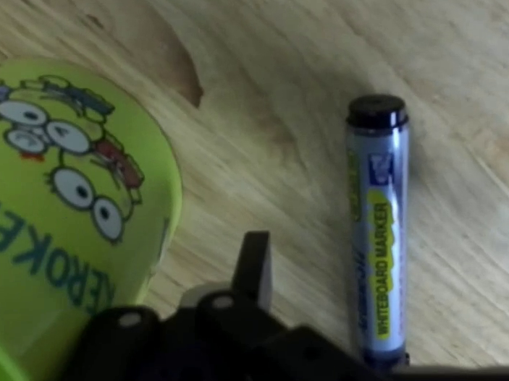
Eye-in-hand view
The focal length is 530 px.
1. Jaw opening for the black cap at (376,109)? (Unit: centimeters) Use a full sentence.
Side to side, the width of the black cap at (376,109) is about 1.6 cm.
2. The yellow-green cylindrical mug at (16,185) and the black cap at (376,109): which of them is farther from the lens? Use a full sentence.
Comparing the black cap at (376,109) and the yellow-green cylindrical mug at (16,185), the more distant object is the black cap.
